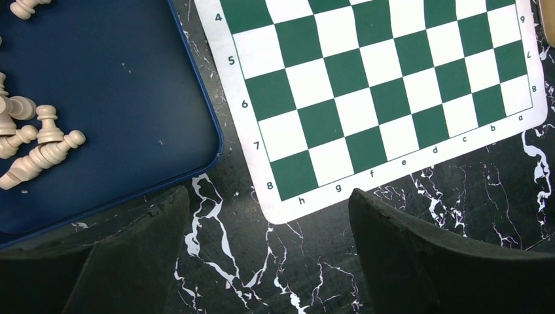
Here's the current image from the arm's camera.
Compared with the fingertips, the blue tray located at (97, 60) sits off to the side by 5.2 inches to the left.
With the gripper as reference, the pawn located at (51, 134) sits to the left.
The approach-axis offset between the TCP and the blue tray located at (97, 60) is 4.5 inches.
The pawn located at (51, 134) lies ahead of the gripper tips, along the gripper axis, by 2.4 inches.
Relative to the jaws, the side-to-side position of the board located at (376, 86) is 3.9 inches to the right.
